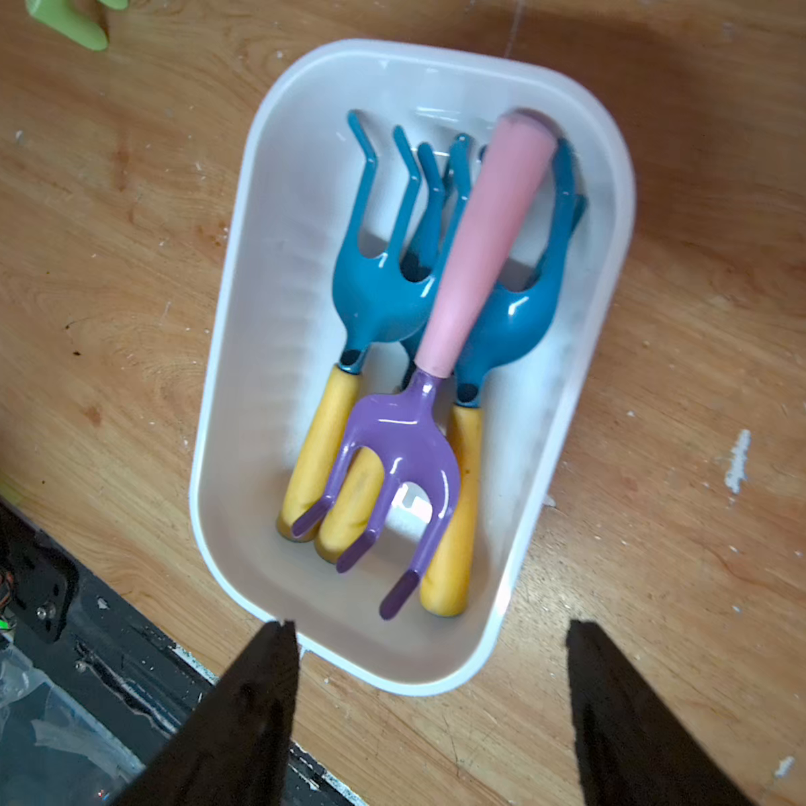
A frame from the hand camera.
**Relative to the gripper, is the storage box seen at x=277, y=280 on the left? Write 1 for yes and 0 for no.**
1

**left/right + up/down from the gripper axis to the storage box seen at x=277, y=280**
left: 3.4 inches / up: 1.3 inches

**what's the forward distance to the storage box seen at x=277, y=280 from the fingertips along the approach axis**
roughly 6.7 inches

